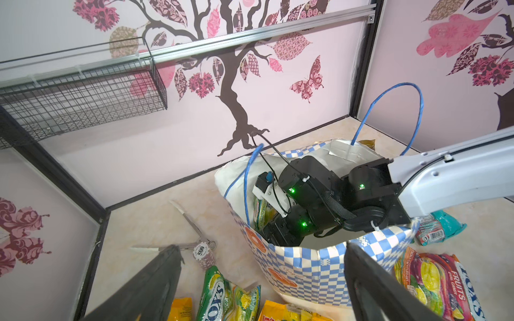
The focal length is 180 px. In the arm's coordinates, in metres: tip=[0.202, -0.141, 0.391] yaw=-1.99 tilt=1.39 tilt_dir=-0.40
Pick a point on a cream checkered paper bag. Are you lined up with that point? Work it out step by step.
Cream checkered paper bag: pixel (304, 273)
Where the gripper would land if lowered vertically: below the image
Error right in the image ≈ 0.039 m
Error up in the image ≈ 0.051 m
Image right, in the arm's axes = (cos(yaw), sin(yaw)) = (cos(-1.99), sin(-1.99)) = (-0.407, -0.913)
Image up, in the arm's axes = (-sin(yaw), cos(yaw)) = (0.913, -0.407)
Move = error right × image right + error up × image up = 0.039 × (-0.407, -0.913) + 0.051 × (0.913, -0.407) = (0.031, -0.056) m
Goal = tip + move = (0.202, -0.141) + (0.031, -0.056) = (0.233, -0.197) m
Length of the move = √(0.031² + (-0.056)²) = 0.064 m
Lined up (within 0.02 m)? 0.064 ≥ 0.02, so no
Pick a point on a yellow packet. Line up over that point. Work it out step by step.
Yellow packet: pixel (181, 310)
Where the gripper would land if lowered vertically: below the image
Error right in the image ≈ -0.199 m
Error up in the image ≈ 0.063 m
Image right, in the arm's axes = (cos(yaw), sin(yaw)) = (cos(-1.99), sin(-1.99)) = (-0.407, -0.913)
Image up, in the arm's axes = (-sin(yaw), cos(yaw)) = (0.913, -0.407)
Move = error right × image right + error up × image up = -0.199 × (-0.407, -0.913) + 0.063 × (0.913, -0.407) = (0.139, 0.156) m
Goal = tip + move = (0.202, -0.141) + (0.139, 0.156) = (0.341, 0.015) m
Length of the move = √(0.139² + 0.156²) = 0.209 m
Lined up to begin with (within 0.02 m)? 0.209 ≥ 0.02, so no
